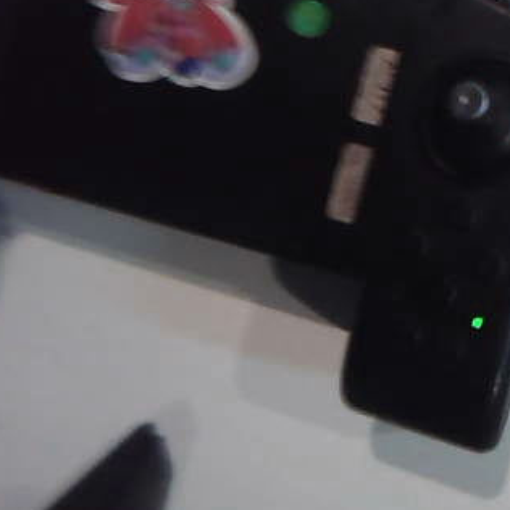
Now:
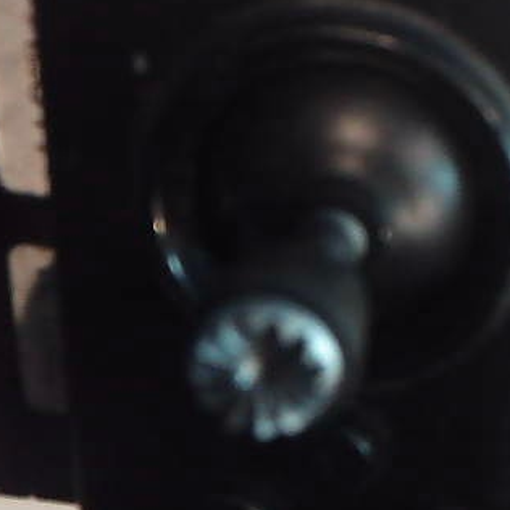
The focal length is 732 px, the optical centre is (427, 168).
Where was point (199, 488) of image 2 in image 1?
[421, 198]
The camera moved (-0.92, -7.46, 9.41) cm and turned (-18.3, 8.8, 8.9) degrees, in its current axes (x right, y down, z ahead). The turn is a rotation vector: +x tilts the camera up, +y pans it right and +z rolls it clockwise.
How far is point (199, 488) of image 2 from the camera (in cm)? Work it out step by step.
In image 1: (421, 198)
Lens distortion: small
Corrected for the turn = (421, 198) rotated by (18.3, -8.8, -8.9) degrees = (291, -32)
Shift in y = -32 − 488 = -520 px
Pixels from centre = -32 − 168 = -200 px
Depth = (focal length × move down − pixels from centre × move ahead) ÷ shift = (732 × (-7.46) − (-200) × 9.41) ÷ (-520) = (-5460.72 − (-1882)) ÷ (-520) = -3578.72 ÷ (-520) = 6.9 cm
